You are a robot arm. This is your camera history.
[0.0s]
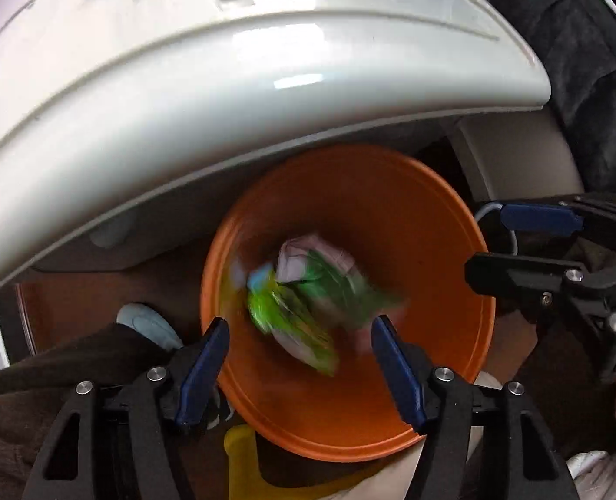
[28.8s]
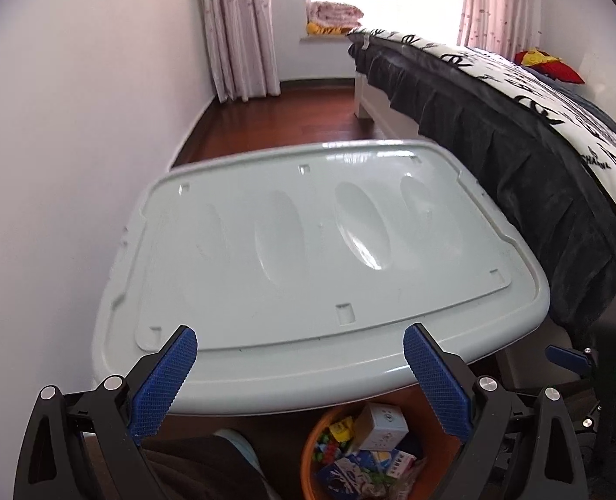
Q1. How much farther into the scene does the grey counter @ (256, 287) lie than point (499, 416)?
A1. 24.0 cm

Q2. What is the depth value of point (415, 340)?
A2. 9.3 cm

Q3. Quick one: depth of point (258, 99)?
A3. 169.2 cm

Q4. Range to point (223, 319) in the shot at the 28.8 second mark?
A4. 25.9 cm

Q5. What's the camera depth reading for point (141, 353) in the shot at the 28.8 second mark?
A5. 22.8 cm

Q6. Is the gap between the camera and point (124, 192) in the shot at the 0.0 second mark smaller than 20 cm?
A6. yes

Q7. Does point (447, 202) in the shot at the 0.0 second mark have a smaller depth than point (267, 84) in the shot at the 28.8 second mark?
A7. yes

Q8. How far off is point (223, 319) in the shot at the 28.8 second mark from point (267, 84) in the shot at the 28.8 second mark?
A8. 182.1 cm

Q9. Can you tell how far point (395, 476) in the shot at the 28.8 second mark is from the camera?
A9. 31.3 cm

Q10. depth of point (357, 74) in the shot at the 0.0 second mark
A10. 10.7 cm

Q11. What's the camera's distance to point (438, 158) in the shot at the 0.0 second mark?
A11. 48.2 cm

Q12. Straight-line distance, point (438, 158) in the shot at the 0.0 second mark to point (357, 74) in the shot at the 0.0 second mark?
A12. 46.0 cm

